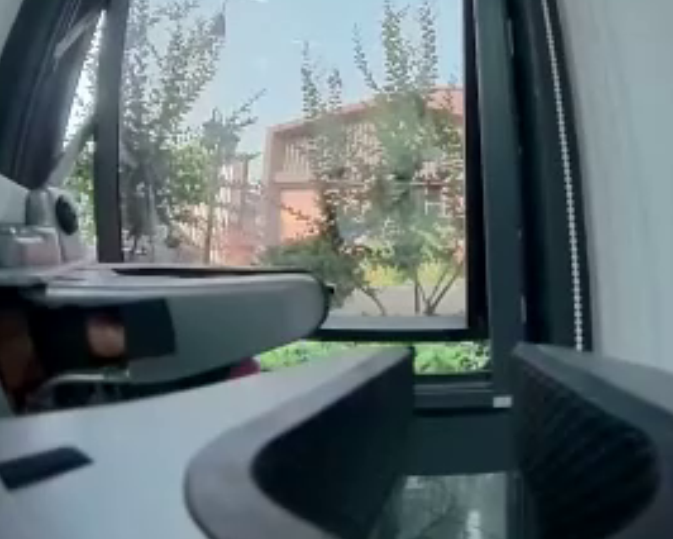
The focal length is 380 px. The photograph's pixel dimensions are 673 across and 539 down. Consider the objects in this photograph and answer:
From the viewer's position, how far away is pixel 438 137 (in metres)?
0.53

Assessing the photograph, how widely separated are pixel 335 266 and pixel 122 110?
483mm

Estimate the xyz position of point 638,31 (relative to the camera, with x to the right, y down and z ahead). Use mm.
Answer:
(170, -132, 143)

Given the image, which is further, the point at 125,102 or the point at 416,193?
the point at 125,102

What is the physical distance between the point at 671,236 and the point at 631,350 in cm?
9.5

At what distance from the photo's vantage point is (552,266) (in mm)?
279

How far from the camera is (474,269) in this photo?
537 mm

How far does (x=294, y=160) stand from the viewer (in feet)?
1.95

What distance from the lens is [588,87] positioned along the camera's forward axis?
9.07 inches

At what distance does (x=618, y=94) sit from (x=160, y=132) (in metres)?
0.69

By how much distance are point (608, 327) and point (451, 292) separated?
0.34 metres

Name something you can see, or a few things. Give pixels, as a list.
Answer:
- chain (562, 122)

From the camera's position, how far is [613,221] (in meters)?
0.22

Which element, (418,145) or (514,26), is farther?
(418,145)

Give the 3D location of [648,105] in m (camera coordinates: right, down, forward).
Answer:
(0.172, -0.085, 0.151)

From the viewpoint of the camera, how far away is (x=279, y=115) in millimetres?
584

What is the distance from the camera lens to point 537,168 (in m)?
0.29

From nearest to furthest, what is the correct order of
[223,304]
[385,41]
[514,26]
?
[223,304]
[514,26]
[385,41]
